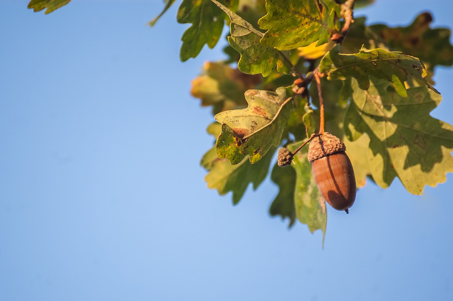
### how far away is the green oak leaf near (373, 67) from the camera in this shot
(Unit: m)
approximately 0.259 meters

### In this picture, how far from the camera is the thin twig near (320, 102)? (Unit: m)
approximately 0.260 meters

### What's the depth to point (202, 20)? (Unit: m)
approximately 0.292 meters

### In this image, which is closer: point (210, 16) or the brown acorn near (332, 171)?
the brown acorn near (332, 171)

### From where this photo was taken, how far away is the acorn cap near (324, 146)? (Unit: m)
approximately 0.247 meters

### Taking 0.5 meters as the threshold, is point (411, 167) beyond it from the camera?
no

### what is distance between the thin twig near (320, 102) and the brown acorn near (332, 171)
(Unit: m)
approximately 0.032 meters

